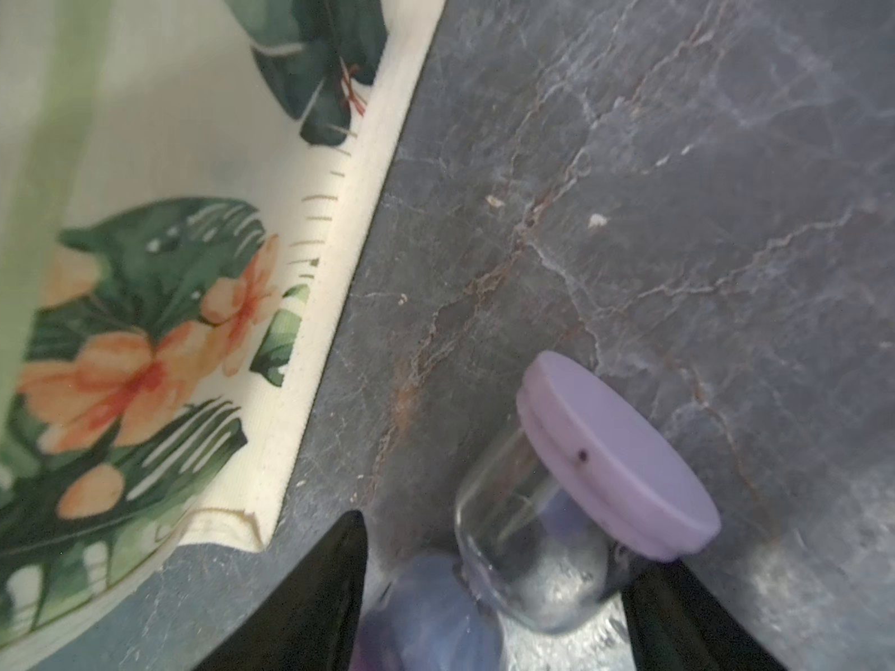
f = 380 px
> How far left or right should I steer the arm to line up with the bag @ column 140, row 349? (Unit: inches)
3.0 inches to the left
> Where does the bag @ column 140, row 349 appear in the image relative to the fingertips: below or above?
above
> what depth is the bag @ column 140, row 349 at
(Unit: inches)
3.1 inches
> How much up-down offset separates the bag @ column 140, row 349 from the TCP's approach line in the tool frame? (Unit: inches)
1.9 inches up
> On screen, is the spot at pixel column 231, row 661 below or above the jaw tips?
below
